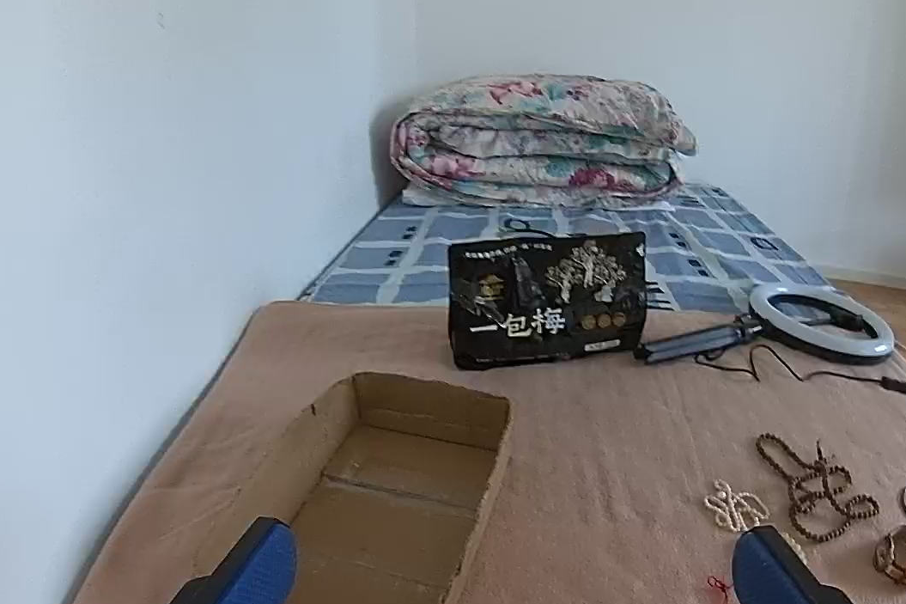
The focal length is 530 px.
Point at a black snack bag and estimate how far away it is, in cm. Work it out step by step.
Location: (548, 301)
Edge pixels: (544, 232), (552, 362)
Apparent size = √((552 - 544)² + (362 - 232)²) = 130 px
True size ≈ 15.4 cm
Distance from the camera = focal length × true size / apparent size = 530 × 15.4 / 130 = 62.8 cm
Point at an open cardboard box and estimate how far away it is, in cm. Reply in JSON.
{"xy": [387, 521], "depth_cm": 41.4}
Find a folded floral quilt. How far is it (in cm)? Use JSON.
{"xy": [542, 142], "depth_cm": 119.2}
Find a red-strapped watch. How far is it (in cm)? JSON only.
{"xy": [902, 560], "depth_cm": 35.0}
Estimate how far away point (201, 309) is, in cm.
56.3
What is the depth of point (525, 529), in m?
0.419
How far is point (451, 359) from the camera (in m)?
0.638
